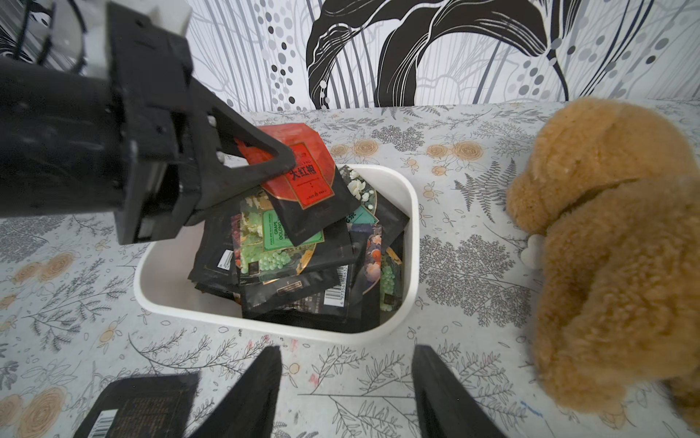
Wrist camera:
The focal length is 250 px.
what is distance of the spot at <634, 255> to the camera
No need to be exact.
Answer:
13 cm.
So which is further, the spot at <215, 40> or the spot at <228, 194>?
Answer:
The spot at <215, 40>.
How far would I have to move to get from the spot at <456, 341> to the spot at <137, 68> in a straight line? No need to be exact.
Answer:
27 cm.
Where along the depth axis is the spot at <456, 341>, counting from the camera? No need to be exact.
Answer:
21 cm.
